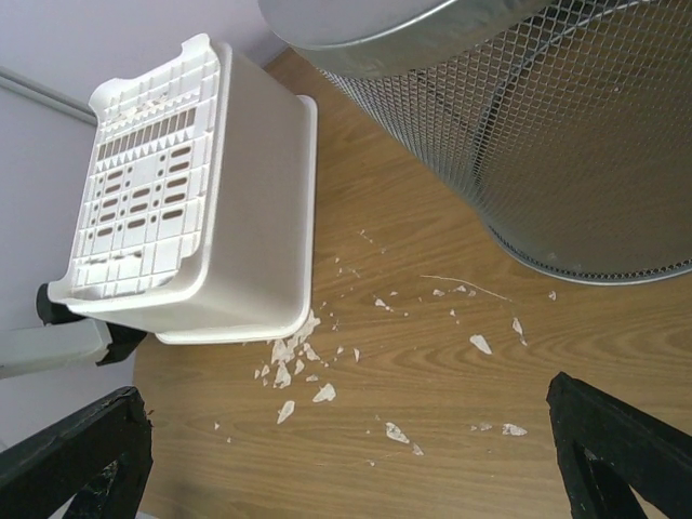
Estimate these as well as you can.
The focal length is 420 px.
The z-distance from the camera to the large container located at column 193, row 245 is 40 centimeters.
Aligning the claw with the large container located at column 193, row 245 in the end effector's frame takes 15 centimeters to the left and 9 centimeters down.
